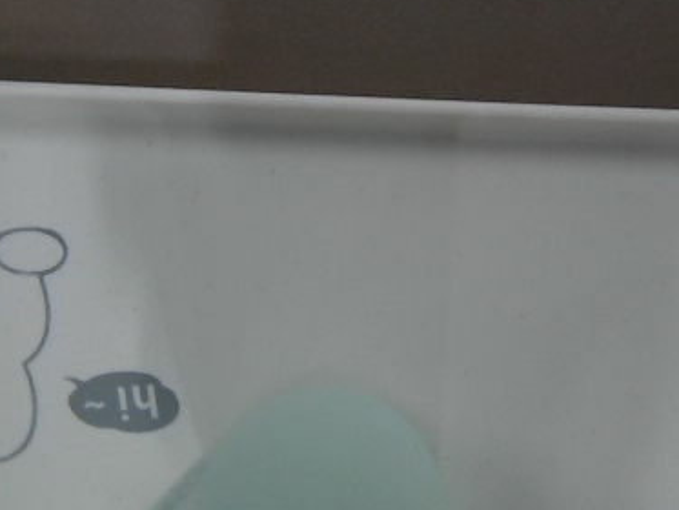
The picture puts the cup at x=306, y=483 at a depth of 20.9 centimeters.
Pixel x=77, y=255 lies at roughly 21.2 centimeters from the camera.
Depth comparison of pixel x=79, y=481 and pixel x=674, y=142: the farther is pixel x=79, y=481.
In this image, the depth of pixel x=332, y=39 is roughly 19.8 centimeters.
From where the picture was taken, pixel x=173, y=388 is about 21.7 centimeters away.
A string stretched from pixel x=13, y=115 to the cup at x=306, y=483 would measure 11.5 centimeters.
